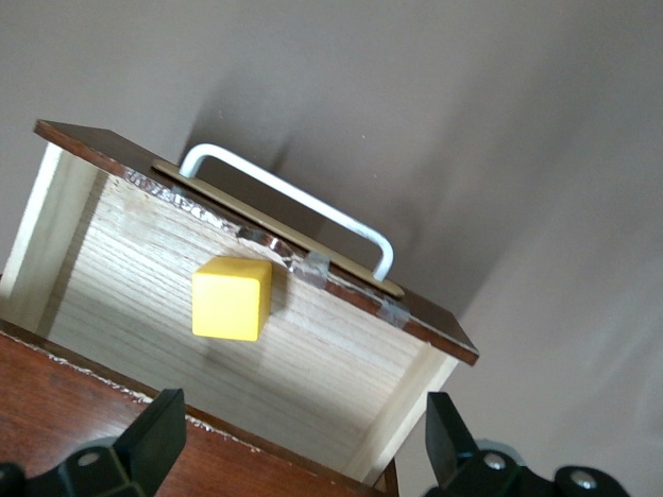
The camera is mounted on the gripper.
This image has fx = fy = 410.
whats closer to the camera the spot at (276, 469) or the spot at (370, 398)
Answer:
the spot at (276, 469)
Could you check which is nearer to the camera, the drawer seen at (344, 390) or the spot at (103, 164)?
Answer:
the spot at (103, 164)
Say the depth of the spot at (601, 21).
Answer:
0.390 meters
